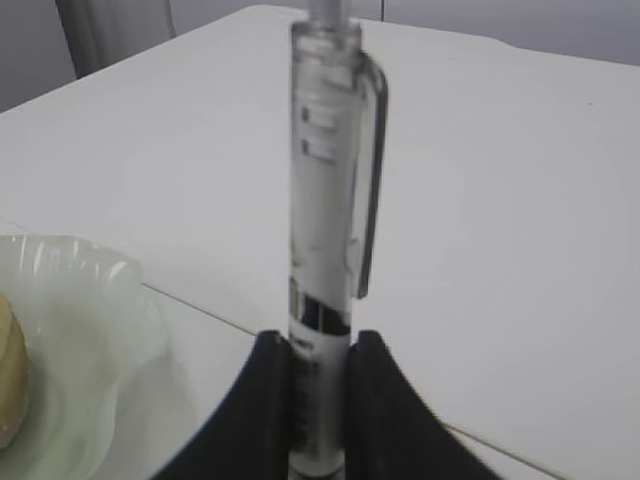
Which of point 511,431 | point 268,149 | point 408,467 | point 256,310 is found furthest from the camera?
point 268,149

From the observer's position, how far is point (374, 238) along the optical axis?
0.46 metres

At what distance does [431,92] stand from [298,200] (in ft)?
2.00

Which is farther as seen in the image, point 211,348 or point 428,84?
point 428,84

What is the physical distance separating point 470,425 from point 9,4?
4.129 feet

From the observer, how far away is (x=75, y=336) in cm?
38.0

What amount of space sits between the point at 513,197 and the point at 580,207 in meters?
0.05

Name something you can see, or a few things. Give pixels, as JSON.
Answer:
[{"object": "clear pen", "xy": [328, 233]}]

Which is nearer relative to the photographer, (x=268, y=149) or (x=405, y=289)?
(x=405, y=289)

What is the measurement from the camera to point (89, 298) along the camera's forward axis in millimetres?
380

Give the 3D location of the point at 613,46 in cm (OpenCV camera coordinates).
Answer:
(38.6, -25.5, 79.2)

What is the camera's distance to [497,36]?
0.86 meters

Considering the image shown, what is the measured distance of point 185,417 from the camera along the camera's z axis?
0.34 meters

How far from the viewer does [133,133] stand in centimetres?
63.3

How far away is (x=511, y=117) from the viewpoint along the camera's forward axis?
2.016 ft

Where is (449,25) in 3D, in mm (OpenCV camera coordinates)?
(192, -318, 889)

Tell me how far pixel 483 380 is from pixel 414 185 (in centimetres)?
21.5

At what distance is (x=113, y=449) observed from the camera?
0.33 m
